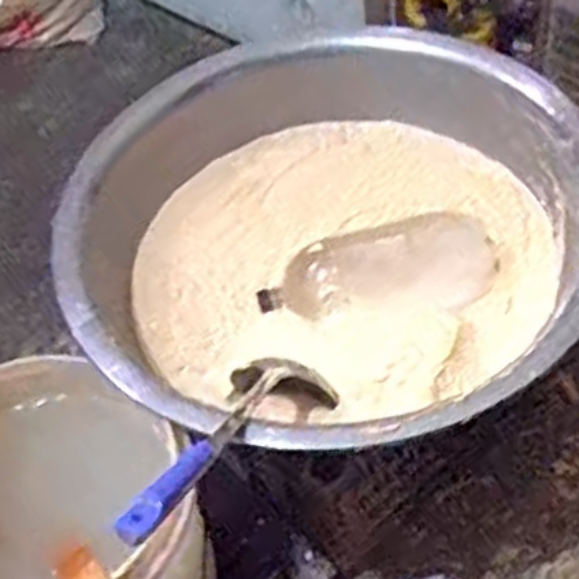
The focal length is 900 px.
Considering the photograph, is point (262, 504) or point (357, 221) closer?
point (262, 504)

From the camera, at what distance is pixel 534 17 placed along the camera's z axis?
1.40 m

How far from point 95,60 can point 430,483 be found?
1.21 meters

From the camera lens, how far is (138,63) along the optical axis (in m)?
1.91

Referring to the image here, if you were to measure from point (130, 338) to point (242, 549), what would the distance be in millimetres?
252

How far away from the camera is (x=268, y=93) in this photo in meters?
1.12

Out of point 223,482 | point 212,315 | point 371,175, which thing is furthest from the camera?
point 371,175

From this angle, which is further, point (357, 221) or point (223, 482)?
point (357, 221)

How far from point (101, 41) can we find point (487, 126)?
2.905 feet

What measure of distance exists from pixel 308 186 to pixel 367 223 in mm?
90

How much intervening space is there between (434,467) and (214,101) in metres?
0.50

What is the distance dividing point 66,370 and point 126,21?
113.8 cm

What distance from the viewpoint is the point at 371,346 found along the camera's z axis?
884mm

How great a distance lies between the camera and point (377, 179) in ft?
3.36

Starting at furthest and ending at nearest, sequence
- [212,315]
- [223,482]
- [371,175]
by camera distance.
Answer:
1. [371,175]
2. [212,315]
3. [223,482]

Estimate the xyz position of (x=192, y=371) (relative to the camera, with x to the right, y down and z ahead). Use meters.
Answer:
(-0.096, 0.084, 0.907)

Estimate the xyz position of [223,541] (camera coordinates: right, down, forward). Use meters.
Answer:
(-0.064, 0.247, 0.867)

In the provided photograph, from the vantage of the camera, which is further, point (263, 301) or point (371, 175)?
point (371, 175)

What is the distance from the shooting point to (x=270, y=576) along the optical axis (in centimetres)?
89.9

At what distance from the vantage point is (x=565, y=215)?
93.9 cm

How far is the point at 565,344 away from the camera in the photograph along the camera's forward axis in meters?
0.74

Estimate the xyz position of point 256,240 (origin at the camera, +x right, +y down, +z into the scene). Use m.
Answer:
(-0.033, -0.051, 0.982)

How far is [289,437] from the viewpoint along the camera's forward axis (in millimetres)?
727
